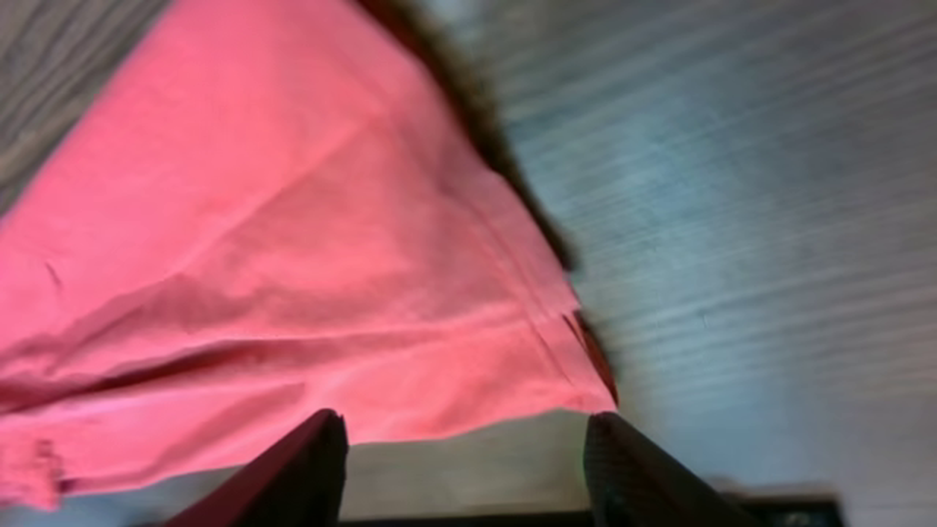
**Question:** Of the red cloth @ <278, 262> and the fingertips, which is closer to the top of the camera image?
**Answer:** the red cloth @ <278, 262>

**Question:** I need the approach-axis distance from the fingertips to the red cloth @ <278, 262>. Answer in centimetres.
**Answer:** 8.9 cm

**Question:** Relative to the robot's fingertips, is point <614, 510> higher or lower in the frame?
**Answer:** lower

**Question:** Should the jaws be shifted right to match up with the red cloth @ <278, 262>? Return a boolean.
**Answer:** false

